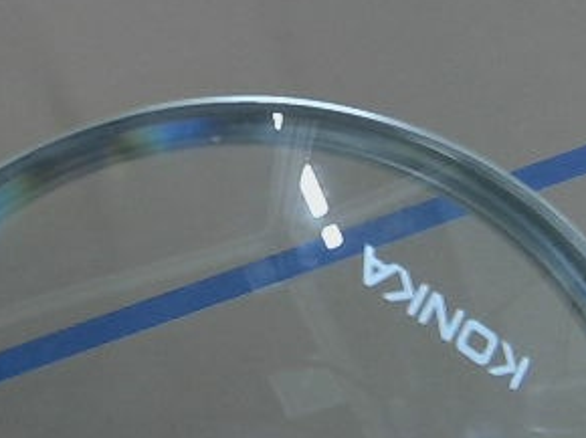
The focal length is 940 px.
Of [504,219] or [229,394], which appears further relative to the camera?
[229,394]

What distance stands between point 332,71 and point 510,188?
0.515ft

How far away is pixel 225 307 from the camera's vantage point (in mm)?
331

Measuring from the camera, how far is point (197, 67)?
33.7 centimetres

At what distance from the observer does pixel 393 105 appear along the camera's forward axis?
0.350 m

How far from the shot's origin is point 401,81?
1.150 ft

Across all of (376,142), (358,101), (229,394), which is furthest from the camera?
(358,101)

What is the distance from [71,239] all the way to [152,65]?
0.069 metres

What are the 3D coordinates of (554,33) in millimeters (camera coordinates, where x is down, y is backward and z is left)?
(-70, -360, -98)

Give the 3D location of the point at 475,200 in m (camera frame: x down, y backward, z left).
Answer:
(-0.004, -0.203, -0.039)

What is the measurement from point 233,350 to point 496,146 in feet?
0.410

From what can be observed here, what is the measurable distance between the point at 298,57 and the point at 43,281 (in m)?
0.123

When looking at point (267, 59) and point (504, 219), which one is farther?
point (267, 59)

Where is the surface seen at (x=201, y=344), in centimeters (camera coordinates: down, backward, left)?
(4.4, -32.8, 3.2)

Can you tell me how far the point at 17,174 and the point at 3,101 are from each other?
0.152 m

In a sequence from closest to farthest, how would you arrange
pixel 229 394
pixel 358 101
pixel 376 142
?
pixel 376 142, pixel 229 394, pixel 358 101

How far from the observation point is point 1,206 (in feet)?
0.619

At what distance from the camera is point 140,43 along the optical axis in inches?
13.11

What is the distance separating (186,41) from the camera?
0.336 m

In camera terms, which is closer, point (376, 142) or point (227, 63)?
point (376, 142)

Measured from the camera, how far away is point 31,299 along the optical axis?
12.84 inches

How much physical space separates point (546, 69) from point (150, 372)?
185mm

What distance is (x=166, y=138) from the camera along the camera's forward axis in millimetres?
195
